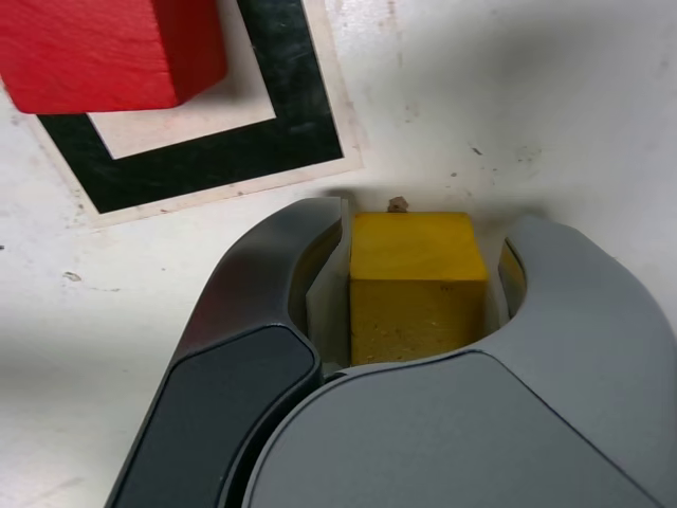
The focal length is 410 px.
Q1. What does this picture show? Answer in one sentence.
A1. A grey gripper has its two curved jaws around a yellow block on a white surface, with a red block resting on a black-bordered square marker nearby.

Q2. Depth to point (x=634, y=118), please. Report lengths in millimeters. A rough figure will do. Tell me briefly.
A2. I'd say 120 mm.

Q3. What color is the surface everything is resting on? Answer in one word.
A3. White

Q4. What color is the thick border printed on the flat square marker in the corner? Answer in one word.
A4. Black

